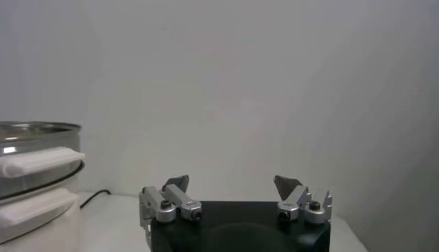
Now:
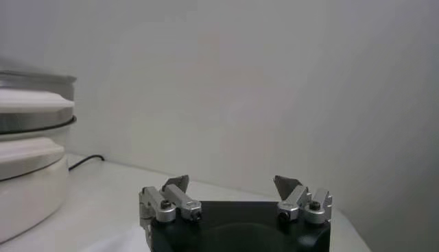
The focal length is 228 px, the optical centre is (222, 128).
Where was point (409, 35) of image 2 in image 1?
[376, 49]
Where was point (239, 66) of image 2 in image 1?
[227, 92]
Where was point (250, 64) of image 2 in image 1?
[237, 89]
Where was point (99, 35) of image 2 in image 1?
[95, 78]
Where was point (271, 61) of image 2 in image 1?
[256, 85]
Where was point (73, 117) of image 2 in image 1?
[81, 162]
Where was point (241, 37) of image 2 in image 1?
[226, 66]
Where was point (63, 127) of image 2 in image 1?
[74, 174]
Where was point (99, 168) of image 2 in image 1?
[107, 202]
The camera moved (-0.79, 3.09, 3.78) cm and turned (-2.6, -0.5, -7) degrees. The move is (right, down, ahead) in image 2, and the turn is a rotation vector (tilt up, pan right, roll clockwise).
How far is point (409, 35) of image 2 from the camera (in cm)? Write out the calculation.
Match in image 1: (376, 49)
Lens distortion: small
Corrected for the turn = (376, 49) rotated by (2.6, 0.5, 7) degrees = (391, 57)
Shift in y = 57 − 35 = 22 px
Pixels from centre = 57 − 128 = -71 px
Depth = (focal length × move down − pixels from centre × move ahead) / shift = (228 × 3.09 − (-71) × 3.78) / 22 = (704.52 − (-268.38)) / 22 = 972.9 / 22 = 44.2 cm
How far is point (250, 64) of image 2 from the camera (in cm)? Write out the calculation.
Match in image 1: (237, 89)
Lens distortion: small
Corrected for the turn = (237, 89) rotated by (2.6, 0.5, 7) degrees = (244, 81)
Shift in y = 81 − 64 = 17 px
Pixels from centre = 81 − 128 = -47 px
Depth = (focal length × move down − pixels from centre × move ahead) / shift = (228 × 3.09 − (-47) × 3.78) / 17 = (704.52 − (-177.66)) / 17 = 882.18 / 17 = 51.9 cm
